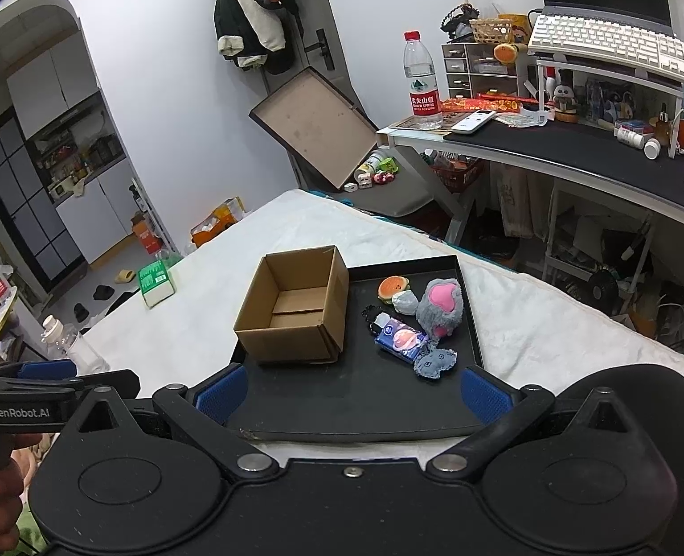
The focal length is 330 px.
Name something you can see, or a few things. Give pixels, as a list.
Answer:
- water bottle (421, 92)

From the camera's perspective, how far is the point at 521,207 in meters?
0.81

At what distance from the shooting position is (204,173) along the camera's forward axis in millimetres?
1744

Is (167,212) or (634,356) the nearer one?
(634,356)

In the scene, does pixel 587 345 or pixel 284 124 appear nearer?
pixel 587 345

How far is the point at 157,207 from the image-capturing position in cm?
165.8

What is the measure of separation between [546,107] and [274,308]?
0.74m

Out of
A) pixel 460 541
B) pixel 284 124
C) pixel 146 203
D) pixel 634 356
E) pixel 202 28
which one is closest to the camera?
pixel 460 541

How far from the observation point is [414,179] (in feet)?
3.46

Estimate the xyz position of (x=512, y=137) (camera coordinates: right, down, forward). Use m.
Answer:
(0.320, -0.270, 0.529)

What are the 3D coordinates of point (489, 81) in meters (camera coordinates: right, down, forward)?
(0.380, -0.520, 0.698)

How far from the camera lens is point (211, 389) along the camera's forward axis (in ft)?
0.32

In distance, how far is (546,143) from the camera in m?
0.48

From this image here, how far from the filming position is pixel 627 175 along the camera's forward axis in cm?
35.6

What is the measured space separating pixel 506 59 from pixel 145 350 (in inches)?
44.30

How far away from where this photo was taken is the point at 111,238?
2457 millimetres

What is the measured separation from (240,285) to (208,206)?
1.25 meters

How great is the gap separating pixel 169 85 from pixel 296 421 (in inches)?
71.07
